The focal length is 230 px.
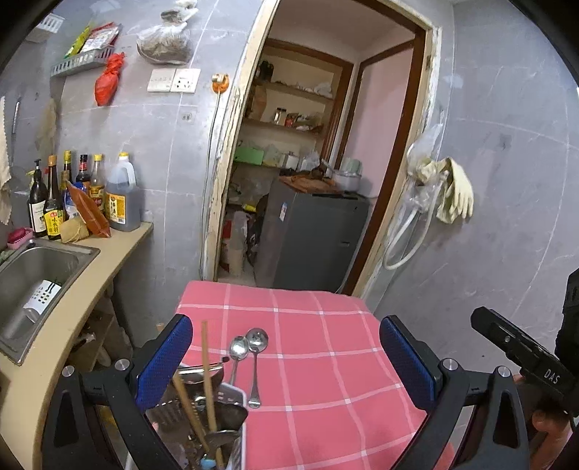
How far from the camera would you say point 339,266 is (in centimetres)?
141.0

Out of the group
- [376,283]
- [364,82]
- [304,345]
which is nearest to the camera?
[304,345]

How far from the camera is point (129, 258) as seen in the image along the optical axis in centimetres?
71.9

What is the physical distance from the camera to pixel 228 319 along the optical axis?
0.401m

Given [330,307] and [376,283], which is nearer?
[330,307]

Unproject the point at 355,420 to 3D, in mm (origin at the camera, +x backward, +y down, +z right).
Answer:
(-251, 284, 105)

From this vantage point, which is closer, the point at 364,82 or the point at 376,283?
the point at 376,283

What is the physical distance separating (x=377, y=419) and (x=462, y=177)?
2.574 feet

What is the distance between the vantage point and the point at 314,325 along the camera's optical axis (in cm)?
43.7

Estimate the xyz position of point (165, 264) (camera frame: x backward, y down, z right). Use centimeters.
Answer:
(-76.5, 10.5, -47.3)

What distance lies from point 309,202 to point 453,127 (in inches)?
32.32

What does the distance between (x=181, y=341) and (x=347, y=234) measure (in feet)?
4.303

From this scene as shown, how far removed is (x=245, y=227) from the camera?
170.7 centimetres

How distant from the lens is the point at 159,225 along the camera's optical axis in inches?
27.75

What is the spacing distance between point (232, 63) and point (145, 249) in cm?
71.9

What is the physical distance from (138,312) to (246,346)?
79.0cm

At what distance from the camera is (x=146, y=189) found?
646 mm

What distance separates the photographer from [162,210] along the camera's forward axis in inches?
27.06

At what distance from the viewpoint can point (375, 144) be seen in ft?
4.377

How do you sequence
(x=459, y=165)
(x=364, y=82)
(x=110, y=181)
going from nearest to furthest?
(x=110, y=181), (x=459, y=165), (x=364, y=82)

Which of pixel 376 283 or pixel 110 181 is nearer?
pixel 110 181

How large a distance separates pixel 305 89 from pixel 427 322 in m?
1.934

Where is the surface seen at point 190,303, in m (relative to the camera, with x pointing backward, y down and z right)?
(-0.419, 0.138, -0.205)
